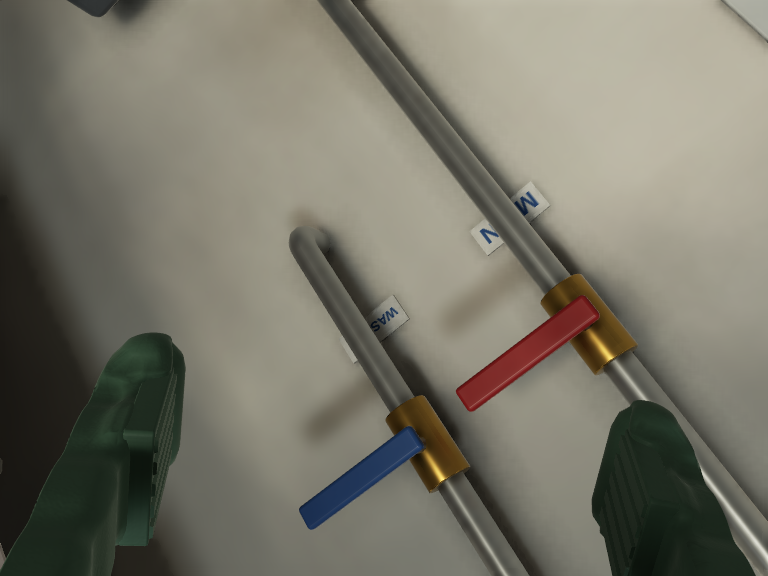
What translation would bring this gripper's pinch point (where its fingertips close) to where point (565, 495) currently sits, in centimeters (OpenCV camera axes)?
(12.5, 11.1, 33.2)

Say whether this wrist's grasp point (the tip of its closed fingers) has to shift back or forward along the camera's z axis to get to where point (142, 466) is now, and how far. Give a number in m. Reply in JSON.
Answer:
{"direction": "back", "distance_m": 0.039}

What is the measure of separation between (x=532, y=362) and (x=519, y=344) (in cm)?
1.4

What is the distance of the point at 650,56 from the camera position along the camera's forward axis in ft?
1.73

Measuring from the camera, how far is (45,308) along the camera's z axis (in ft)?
2.46

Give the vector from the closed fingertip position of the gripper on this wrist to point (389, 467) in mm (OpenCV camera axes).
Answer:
(1, 83, 298)

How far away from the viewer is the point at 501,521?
1.709 ft

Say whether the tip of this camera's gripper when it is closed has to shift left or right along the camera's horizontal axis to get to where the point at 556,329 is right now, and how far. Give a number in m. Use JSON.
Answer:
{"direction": "right", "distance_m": 0.103}

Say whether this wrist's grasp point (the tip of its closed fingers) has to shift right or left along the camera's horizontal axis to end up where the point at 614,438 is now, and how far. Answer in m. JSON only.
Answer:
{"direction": "right", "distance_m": 0.051}

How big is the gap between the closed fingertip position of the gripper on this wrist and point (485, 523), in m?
0.34

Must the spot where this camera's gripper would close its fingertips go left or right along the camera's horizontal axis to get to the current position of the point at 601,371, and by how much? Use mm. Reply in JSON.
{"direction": "right", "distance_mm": 139}

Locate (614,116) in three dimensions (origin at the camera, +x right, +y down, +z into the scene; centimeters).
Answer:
(17.0, -12.7, 53.2)

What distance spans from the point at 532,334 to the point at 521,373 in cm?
2.5

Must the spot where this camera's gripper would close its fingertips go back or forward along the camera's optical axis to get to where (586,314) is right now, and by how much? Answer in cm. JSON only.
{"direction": "forward", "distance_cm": 26.0}

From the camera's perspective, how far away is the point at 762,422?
0.46 meters

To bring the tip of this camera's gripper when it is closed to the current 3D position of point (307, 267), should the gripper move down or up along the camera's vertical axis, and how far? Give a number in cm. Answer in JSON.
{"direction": "up", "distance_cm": 5.0}

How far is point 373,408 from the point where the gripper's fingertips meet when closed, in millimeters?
409

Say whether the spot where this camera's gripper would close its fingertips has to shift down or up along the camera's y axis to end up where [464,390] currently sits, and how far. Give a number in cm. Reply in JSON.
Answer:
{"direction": "down", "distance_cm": 3.1}

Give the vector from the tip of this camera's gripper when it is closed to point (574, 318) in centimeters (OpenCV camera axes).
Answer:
(11.3, -1.6, 26.3)

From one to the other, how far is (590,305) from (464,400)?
9.8 cm
